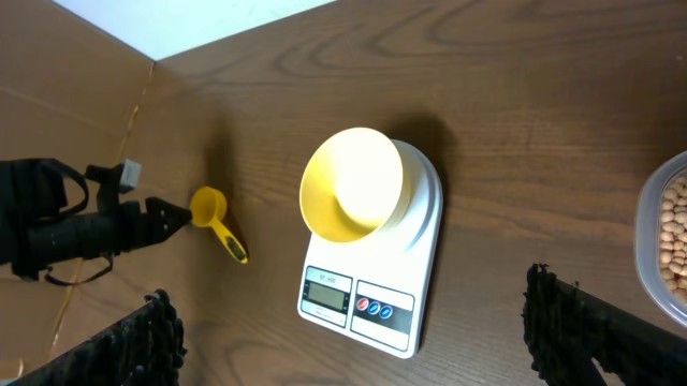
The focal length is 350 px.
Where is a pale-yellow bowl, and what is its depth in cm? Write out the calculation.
Pixel: (354, 189)
Edges: (338, 133), (364, 237)
Span in pixels = sqrt((364 - 338)^2 + (237 - 133)^2) = 107 px
Actual span: about 11.1 cm
Depth = focal length * actual span / span in pixels = 350 * 11.1 / 107 = 36.3 cm
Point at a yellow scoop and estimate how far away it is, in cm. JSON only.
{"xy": [208, 202], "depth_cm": 56.3}
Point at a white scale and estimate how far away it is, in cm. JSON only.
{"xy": [366, 277], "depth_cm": 37.0}
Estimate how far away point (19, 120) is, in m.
0.737
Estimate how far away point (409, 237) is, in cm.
34.1
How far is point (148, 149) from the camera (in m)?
0.807
